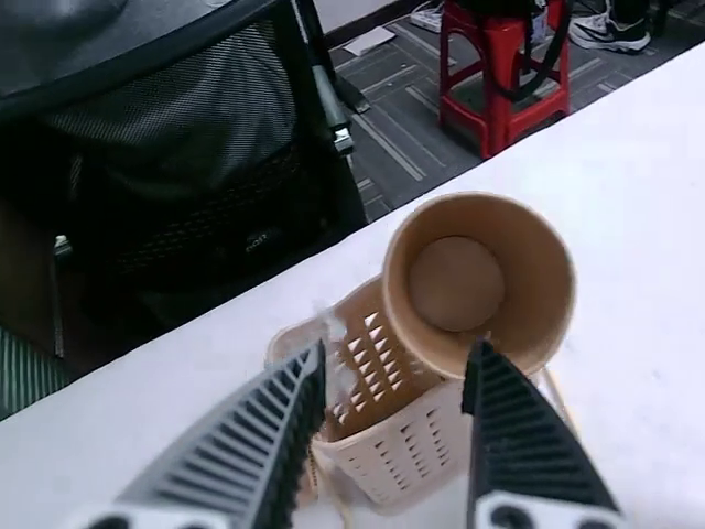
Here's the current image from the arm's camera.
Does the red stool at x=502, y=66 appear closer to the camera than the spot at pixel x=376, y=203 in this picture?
Yes.
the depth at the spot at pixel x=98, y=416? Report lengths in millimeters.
It's about 418 millimeters away.
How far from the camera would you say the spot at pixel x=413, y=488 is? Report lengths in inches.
13.3 inches.
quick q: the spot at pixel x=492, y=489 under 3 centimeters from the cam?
No.
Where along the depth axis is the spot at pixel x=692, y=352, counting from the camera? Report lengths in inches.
Maybe 14.1 inches.
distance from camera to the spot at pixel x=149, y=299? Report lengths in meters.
That's 0.827 meters.
